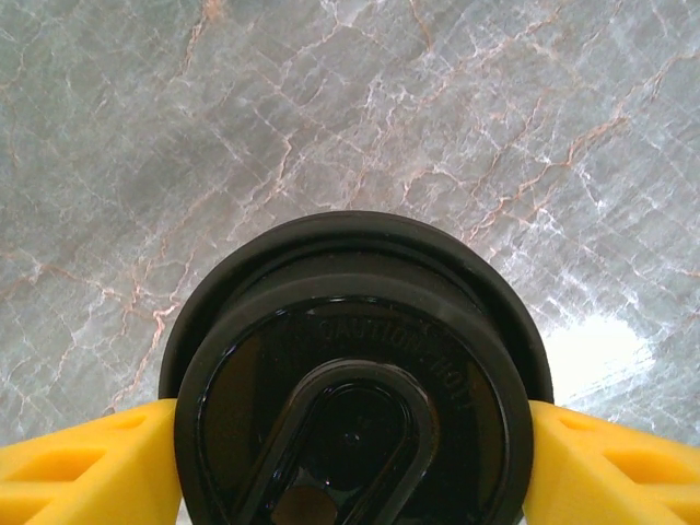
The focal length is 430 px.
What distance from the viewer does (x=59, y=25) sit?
0.667 feet

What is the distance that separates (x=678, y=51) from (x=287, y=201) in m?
0.184

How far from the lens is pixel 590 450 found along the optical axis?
69 mm

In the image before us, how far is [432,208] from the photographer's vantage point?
0.650ft

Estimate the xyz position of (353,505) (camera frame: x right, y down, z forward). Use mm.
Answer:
(2, 49, 86)

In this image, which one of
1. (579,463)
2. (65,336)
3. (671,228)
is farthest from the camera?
(65,336)

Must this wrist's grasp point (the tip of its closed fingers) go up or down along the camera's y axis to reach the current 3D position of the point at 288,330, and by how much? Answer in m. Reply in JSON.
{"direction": "up", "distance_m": 0.022}

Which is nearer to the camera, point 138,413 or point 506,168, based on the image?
point 138,413

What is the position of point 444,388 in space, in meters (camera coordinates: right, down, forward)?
(0.019, 0.024, 0.081)

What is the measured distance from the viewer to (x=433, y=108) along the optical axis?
195mm

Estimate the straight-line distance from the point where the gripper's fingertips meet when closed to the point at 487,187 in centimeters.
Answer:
13.9

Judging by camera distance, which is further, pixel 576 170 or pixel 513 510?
pixel 576 170

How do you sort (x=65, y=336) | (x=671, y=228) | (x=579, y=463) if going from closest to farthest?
(x=579, y=463) < (x=671, y=228) < (x=65, y=336)

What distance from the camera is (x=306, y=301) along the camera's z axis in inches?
3.11

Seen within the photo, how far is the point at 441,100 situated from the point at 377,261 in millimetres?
136

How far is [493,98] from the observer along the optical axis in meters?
0.193

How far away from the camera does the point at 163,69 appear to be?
20.2 cm

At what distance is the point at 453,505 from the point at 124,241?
0.189 m

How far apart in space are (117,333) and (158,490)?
158 mm

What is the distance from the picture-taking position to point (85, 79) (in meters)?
0.205

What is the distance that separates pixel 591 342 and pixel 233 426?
17.7cm

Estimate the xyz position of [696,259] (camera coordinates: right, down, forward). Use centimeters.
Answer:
(15.8, -0.2, 19.2)

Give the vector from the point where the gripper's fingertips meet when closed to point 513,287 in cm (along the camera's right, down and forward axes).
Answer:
(7.7, -2.4, 10.5)

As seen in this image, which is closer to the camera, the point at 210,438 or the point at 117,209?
the point at 210,438

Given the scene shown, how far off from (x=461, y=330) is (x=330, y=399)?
2.8 cm

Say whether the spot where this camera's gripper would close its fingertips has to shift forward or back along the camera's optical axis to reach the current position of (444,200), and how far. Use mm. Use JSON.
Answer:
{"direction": "forward", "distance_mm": 104}

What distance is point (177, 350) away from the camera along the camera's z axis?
9.6cm
